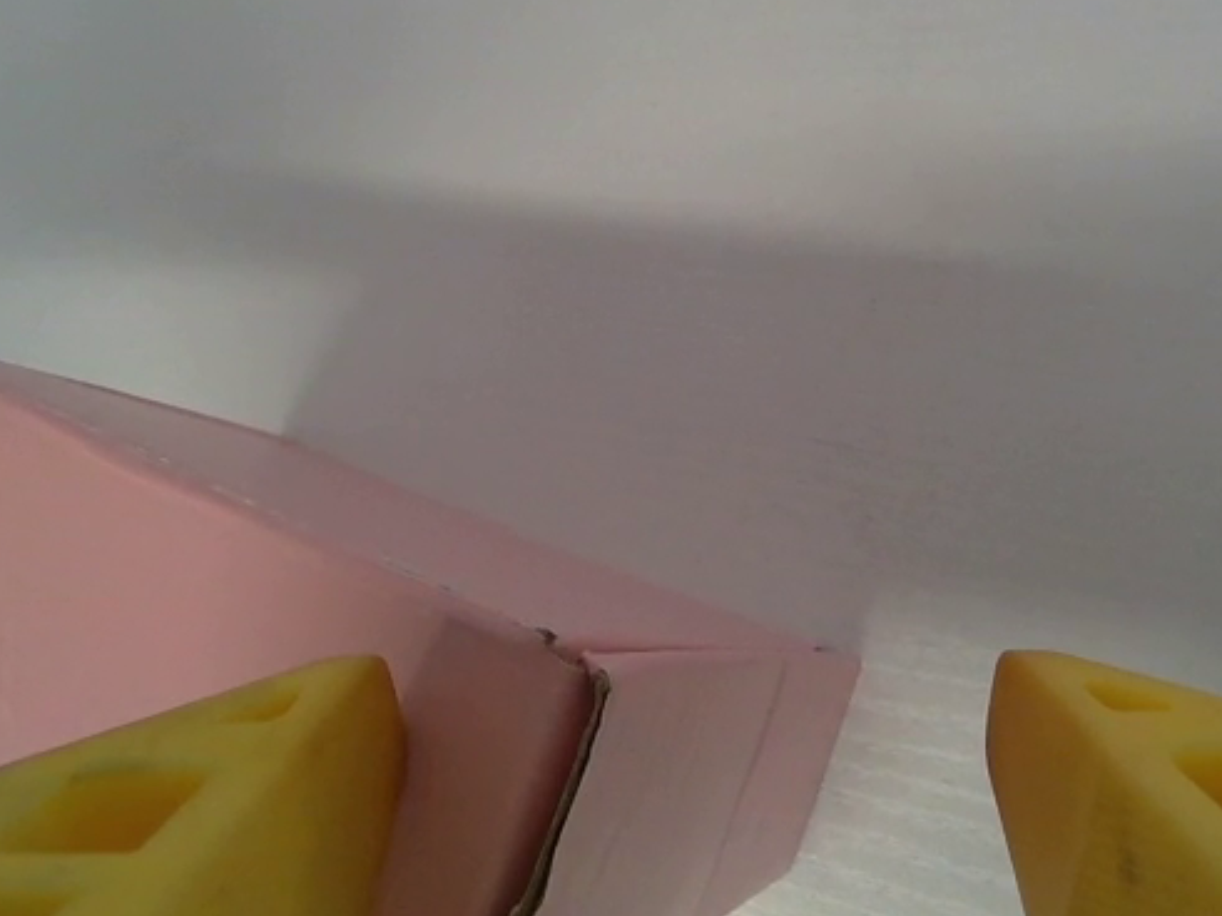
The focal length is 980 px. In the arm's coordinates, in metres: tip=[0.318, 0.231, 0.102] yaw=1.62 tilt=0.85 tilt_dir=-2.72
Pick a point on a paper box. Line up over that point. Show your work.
Paper box: at (105, 556)
Going straight down, the gripper lands at: (713, 703)
Offset right in the image: about -0.072 m
Offset up in the image: about 0.017 m
Image right, in the arm's axes = (cos(yaw), sin(yaw)) = (cos(1.62), sin(1.62)) = (-0.049, 0.999)
Image up, in the arm's axes = (-sin(yaw), cos(yaw)) = (-0.999, -0.049)
Move = offset right * image right + offset up * image up = -0.072 * (-0.049, 0.999) + 0.017 * (-0.999, -0.049) = (-0.013, -0.073) m
Target = tip + move = (0.318, 0.231) + (-0.013, -0.073) = (0.305, 0.158) m
Length of the move = sqrt((-0.013)^2 + (-0.073)^2) = 0.074 m
Lined up before moving (within 0.02 m)? 0.074 >= 0.02, so no
